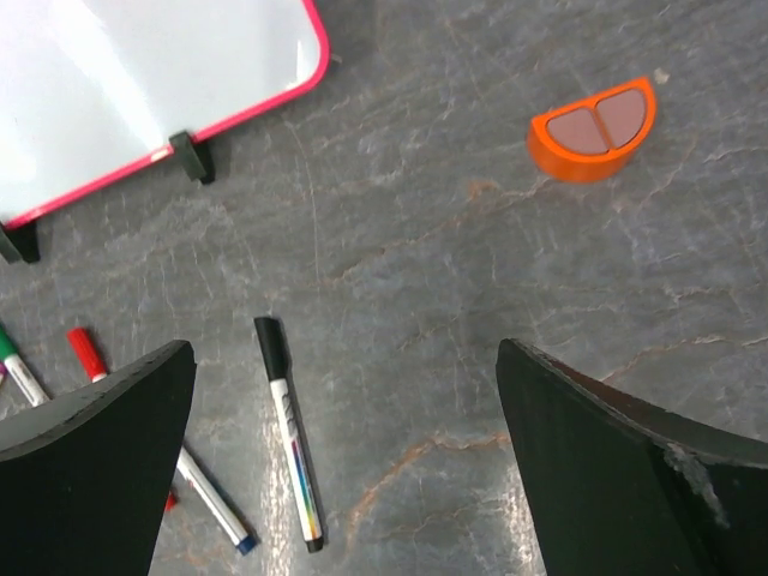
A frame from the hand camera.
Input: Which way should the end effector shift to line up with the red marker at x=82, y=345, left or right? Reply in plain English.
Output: Left, judging by the image.
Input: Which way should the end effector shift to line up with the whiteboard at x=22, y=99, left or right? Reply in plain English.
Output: Left, judging by the image.
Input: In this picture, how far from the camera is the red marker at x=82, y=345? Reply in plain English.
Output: Maybe 352mm.
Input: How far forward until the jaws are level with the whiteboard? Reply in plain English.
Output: About 211mm along the axis.
